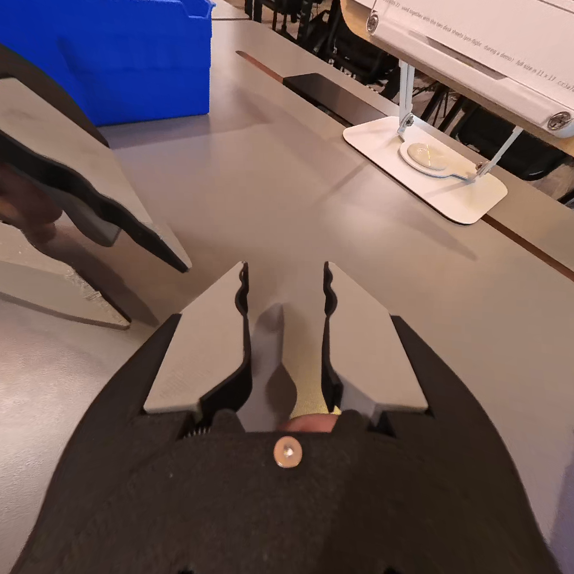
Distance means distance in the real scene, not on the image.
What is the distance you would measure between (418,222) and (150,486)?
0.323 metres

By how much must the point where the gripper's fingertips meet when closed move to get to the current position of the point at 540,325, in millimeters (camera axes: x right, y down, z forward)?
(248, 52, 83)

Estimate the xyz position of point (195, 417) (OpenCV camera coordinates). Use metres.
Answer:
(-0.024, 0.034, 0.062)

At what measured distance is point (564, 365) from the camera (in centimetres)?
21.5

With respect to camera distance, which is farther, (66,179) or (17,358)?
(17,358)

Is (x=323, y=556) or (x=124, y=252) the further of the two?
(x=124, y=252)

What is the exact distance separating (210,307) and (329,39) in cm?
262.5

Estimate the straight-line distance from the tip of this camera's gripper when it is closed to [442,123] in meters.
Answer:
2.577

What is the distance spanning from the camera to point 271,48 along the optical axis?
1.647ft

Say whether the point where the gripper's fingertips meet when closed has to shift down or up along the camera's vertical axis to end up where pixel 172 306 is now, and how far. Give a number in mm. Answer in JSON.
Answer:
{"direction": "down", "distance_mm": 29}

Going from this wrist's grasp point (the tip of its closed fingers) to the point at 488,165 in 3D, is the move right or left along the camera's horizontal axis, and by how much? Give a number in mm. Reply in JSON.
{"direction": "right", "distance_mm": 265}

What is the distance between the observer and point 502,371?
0.658 ft

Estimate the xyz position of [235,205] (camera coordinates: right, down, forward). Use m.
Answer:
(-0.053, -0.083, 0.246)

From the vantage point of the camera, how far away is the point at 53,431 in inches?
5.15

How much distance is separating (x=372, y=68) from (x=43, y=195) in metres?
2.206

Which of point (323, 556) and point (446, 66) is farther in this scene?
point (446, 66)

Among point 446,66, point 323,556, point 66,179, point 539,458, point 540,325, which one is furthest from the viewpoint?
point 540,325

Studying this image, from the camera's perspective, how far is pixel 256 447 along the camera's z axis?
0.050m

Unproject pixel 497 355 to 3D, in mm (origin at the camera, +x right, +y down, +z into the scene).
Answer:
(182, 59, 208)

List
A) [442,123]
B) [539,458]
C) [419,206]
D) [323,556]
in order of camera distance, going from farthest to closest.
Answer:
[442,123] → [419,206] → [539,458] → [323,556]

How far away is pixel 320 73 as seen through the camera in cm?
48.2

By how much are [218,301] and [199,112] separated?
33.1cm

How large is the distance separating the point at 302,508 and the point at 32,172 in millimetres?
151

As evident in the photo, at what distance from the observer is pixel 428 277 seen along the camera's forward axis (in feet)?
0.794

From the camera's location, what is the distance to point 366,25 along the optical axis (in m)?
0.243

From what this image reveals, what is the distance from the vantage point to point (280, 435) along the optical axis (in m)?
0.053
